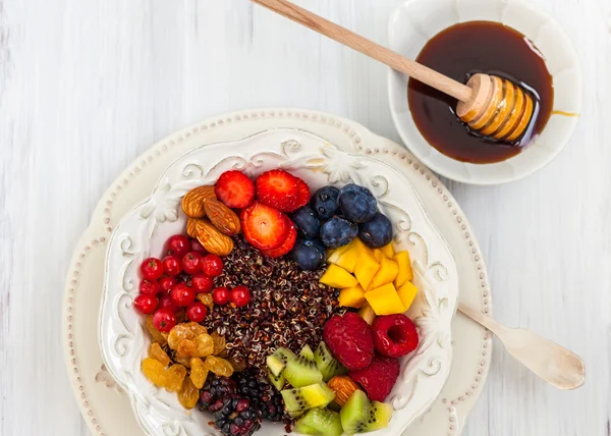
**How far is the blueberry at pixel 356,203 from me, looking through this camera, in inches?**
16.8 inches

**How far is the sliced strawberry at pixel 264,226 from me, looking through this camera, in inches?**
17.1 inches

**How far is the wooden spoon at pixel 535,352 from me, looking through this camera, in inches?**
17.9 inches

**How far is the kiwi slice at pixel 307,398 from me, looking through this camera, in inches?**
16.6 inches

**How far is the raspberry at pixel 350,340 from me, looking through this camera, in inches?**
16.7 inches

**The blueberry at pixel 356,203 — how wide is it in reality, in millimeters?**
17 millimeters

